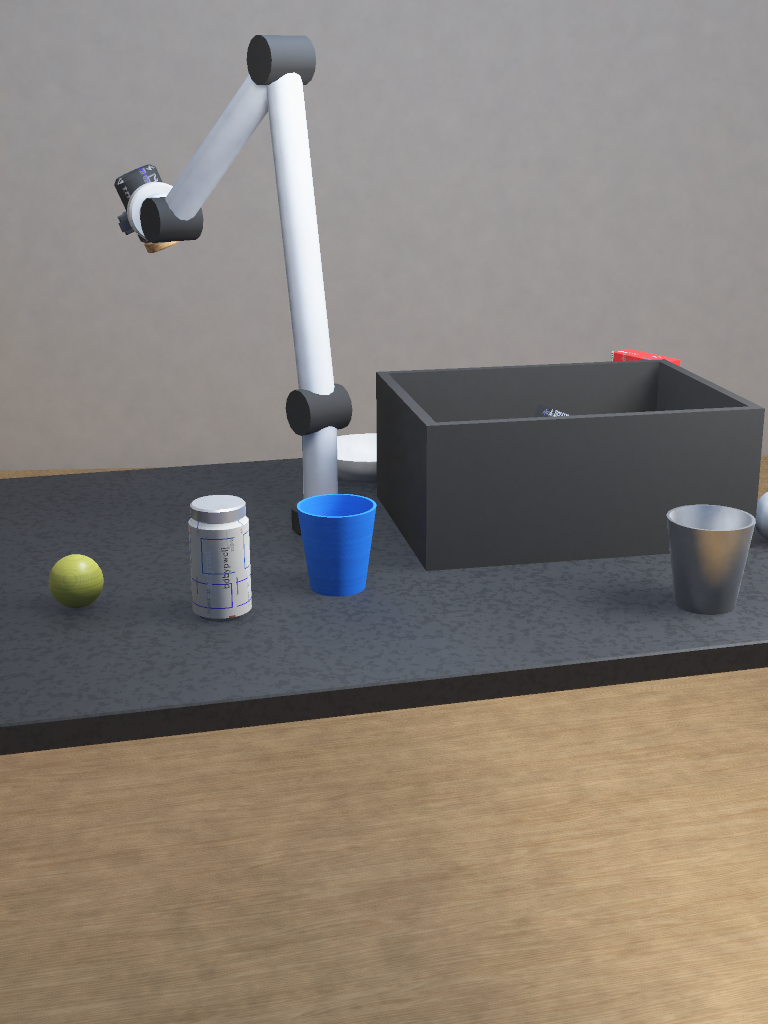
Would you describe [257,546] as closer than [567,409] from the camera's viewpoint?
Yes

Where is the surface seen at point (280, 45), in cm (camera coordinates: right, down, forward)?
(-11.7, -52.9, 154.1)

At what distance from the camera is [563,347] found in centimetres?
474.1

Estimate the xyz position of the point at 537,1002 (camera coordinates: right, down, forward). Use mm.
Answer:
(225, 720, 1993)

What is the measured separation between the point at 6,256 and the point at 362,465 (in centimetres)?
306.5

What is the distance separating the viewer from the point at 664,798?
2.558m

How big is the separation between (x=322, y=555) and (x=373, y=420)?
10.979ft

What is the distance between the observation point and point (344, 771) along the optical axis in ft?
8.739

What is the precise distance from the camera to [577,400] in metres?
1.827

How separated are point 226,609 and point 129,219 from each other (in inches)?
26.47

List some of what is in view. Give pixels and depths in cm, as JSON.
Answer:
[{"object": "jar", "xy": [220, 558], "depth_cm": 137.6}]

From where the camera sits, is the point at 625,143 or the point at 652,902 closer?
the point at 652,902

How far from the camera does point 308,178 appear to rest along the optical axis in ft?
5.193

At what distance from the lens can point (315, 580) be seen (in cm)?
147.3

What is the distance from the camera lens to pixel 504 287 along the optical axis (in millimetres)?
4665

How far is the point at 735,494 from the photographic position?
5.225 ft

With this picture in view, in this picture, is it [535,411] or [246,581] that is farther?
[535,411]

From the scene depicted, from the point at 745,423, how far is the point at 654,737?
1.360 meters
